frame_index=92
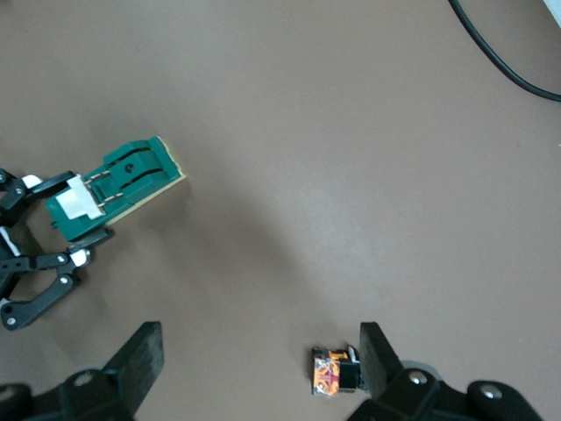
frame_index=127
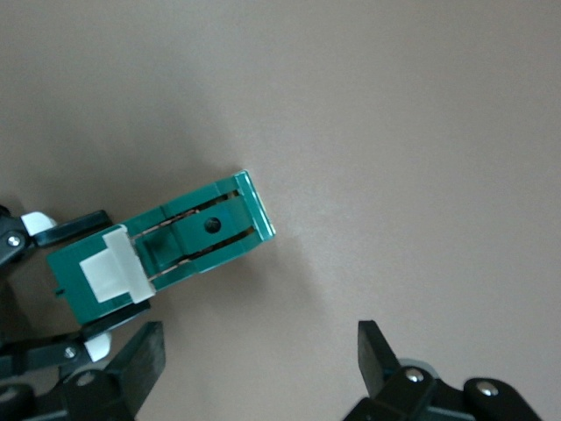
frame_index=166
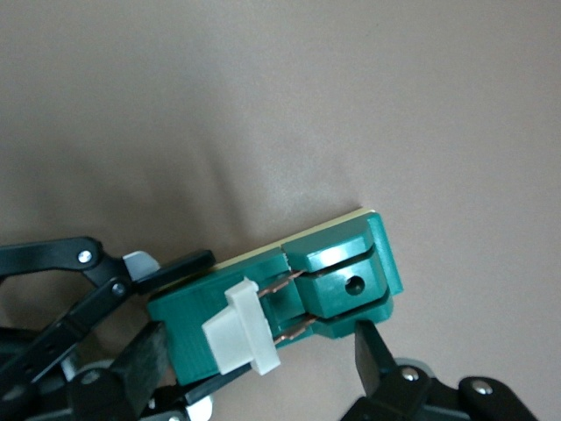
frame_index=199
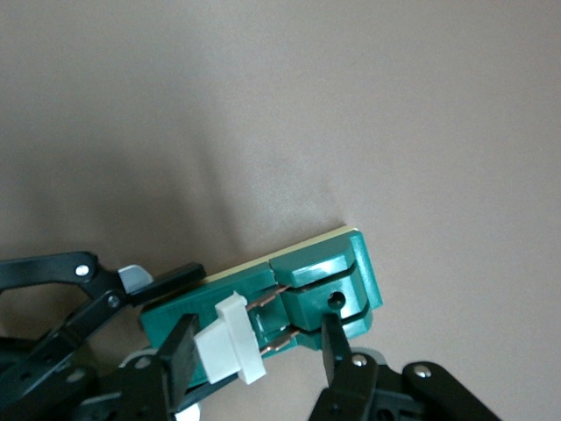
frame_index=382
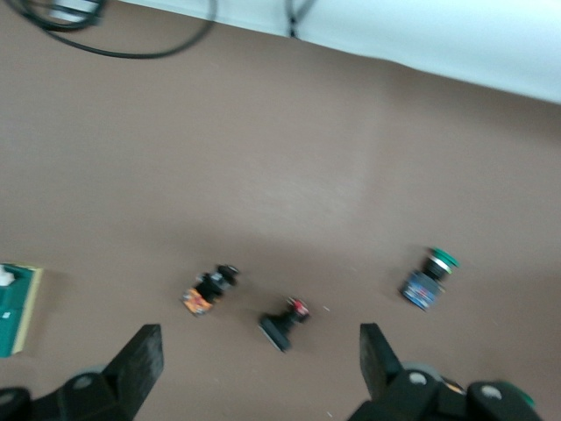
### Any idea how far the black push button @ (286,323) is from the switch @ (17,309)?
36.2 cm

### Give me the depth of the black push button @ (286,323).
45.0 cm

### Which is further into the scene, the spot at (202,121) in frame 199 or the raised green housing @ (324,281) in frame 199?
the spot at (202,121) in frame 199

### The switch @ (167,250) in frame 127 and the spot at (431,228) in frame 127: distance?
17.9 cm

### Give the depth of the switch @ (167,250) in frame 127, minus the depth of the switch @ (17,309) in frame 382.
-26.5 cm

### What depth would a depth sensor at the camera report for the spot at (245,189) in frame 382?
47.6 cm

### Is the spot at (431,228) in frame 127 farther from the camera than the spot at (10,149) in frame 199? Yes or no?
yes

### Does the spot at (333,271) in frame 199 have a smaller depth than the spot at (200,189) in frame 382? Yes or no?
yes

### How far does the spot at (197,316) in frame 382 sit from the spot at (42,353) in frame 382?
23.0 cm

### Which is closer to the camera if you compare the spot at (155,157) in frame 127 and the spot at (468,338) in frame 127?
the spot at (155,157) in frame 127

